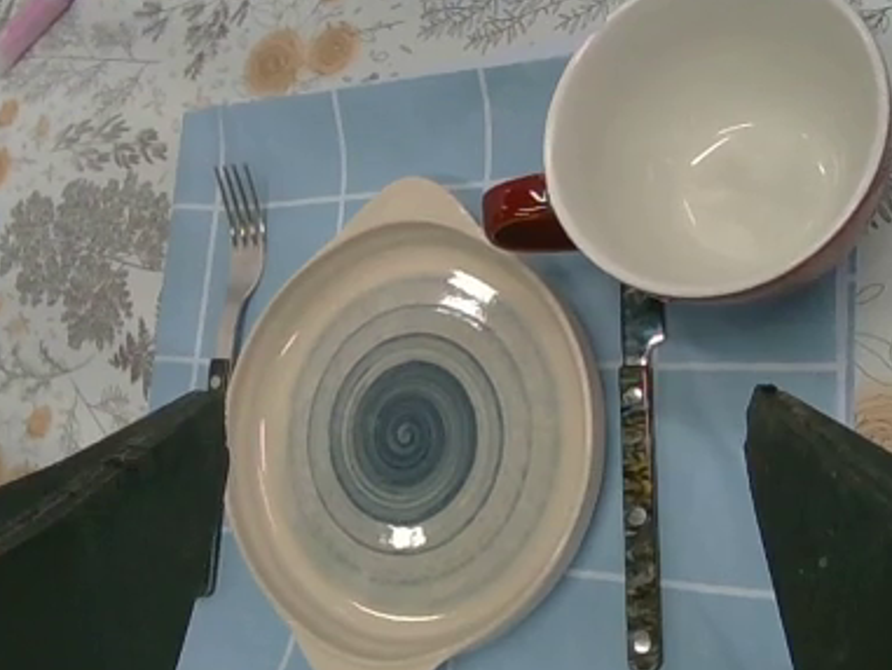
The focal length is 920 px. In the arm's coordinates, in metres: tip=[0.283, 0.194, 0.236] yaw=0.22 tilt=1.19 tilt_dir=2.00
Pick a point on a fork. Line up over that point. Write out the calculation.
Fork: at (237, 183)
Going straight down, the gripper lands at: (776, 487)
Gap right in the image ≈ -0.261 m
Gap up in the image ≈ 0.162 m
Image right, in the arm's axes = (cos(yaw), sin(yaw)) = (cos(0.22), sin(0.22)) = (0.976, 0.218)
Image up, in the arm's axes = (-sin(yaw), cos(yaw)) = (-0.218, 0.976)
Move = gap right * image right + gap up * image up = -0.261 * (0.976, 0.218) + 0.162 * (-0.218, 0.976) = (-0.290, 0.101) m
New position = tip + move = (0.283, 0.194) + (-0.290, 0.101) = (-0.007, 0.295) m
Length of the move = sqrt((-0.290)^2 + 0.101^2) = 0.307 m
Lined up before moving (within 0.02 m)? 0.307 >= 0.02, so no
